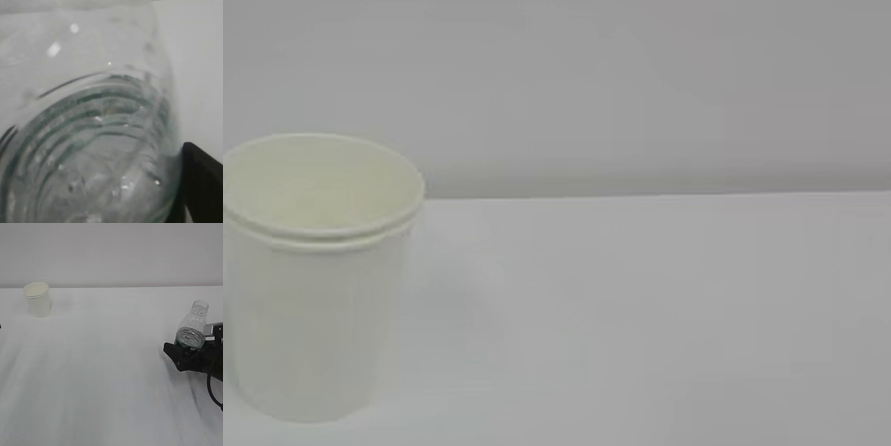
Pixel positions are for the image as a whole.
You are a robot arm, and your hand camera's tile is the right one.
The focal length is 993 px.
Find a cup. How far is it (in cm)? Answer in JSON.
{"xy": [319, 276], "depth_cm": 31.6}
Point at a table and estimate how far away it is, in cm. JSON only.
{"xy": [830, 337], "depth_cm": 45.0}
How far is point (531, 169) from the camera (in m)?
0.56
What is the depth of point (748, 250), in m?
0.51
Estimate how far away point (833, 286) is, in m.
0.49
